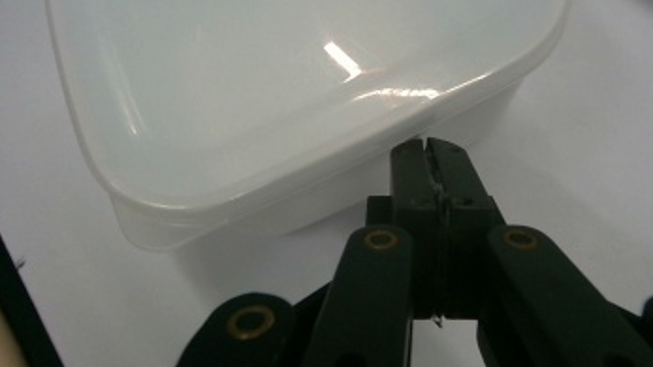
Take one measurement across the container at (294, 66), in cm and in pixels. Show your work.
Real size ≈ 17.4 cm
Opposite edges: (64, 87), (507, 87)
Size in pixels = 507 − 64 = 443 px
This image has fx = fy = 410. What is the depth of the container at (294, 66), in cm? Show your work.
Depth = focal length × real size / size in pixels = 410 × 17.4 / 443 = 16.1 cm
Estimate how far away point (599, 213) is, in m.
0.143
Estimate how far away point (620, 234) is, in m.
0.140
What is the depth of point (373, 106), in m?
0.151
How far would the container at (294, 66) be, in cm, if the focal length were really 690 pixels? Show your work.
Depth = focal length × real size / size in pixels = 690 × 17.4 / 443 = 27.1 cm
